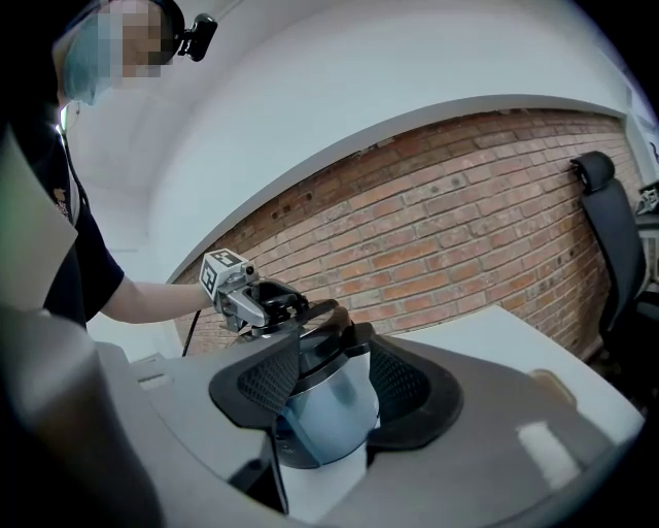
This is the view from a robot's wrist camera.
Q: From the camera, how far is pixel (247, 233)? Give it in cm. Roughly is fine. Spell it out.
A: seventy-seven centimetres
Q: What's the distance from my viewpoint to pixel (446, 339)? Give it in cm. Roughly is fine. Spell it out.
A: thirty-seven centimetres
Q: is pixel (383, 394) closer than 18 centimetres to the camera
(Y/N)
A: Y
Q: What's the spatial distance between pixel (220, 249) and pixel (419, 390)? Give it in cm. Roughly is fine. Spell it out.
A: one hundred twelve centimetres
